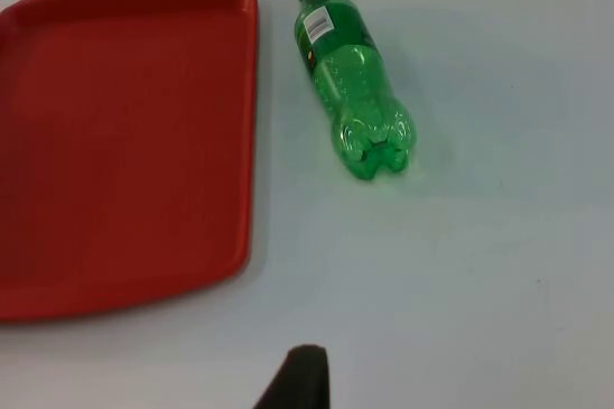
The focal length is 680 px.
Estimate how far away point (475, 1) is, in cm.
66.2
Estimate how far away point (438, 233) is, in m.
0.482
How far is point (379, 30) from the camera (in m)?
0.641
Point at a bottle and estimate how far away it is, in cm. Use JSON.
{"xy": [372, 124], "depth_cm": 48.8}
